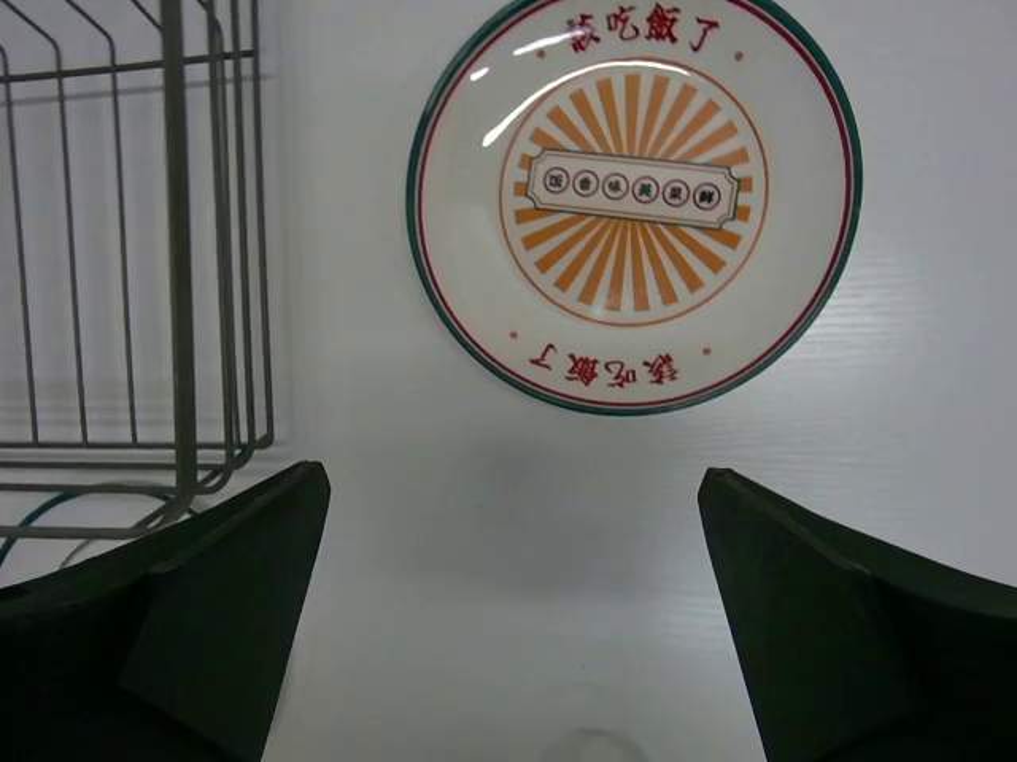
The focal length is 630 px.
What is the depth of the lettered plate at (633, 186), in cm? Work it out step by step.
Actual span ≈ 20.7 cm
Opposite edges: (407, 207), (858, 207)
Span in the image = 858 - 407 = 451 px
Depth = focal length * actual span / span in the image = 630 * 20.7 / 451 = 28.9 cm
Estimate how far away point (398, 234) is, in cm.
31.7
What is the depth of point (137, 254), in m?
0.335
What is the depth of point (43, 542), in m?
0.362
